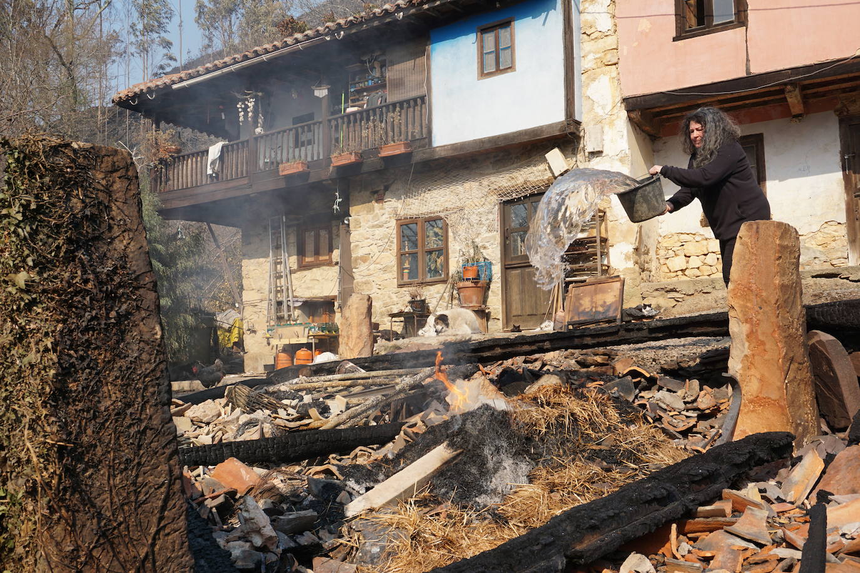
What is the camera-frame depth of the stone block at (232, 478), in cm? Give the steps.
Edge pixels: (217, 464), (255, 487)
Physical size across the line of sight ≈ 30.8 cm
Size in pixels = √((255 − 217)² + (487 − 464)²) = 44 px
Focal length ≈ 680 px
Distance = focal length × physical size / size in pixels = 680 × 30.8 / 44 = 476.0 cm
